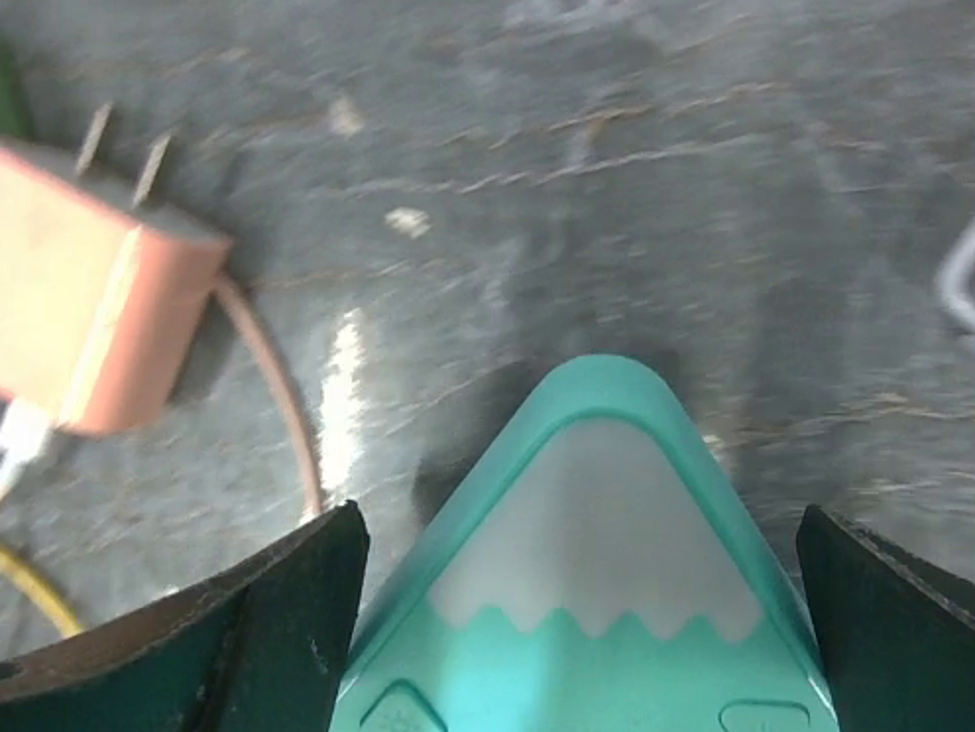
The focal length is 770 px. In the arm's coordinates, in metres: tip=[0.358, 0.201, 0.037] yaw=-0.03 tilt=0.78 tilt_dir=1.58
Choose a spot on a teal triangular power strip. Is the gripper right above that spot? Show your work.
Teal triangular power strip: at (584, 705)
Spot straight below the gripper: (582, 528)
Gap right in the picture ≈ 0.002 m
Gap up in the picture ≈ -0.026 m
Picture right, in the arm's axes = (cos(yaw), sin(yaw)) = (cos(-0.03), sin(-0.03)) = (1.000, -0.030)
Picture up, in the arm's axes = (-sin(yaw), cos(yaw)) = (0.030, 1.000)
Move = gap right × picture right + gap up × picture up = 0.002 × (1.000, -0.030) + (-0.026) × (0.030, 1.000) = (0.001, -0.026) m
New position = tip + move = (0.358, 0.201) + (0.001, -0.026) = (0.359, 0.175) m
Length of the move = √(0.001² + (-0.026)²) = 0.026 m
Lined up (within 0.02 m)? 0.026 ≥ 0.02, so no
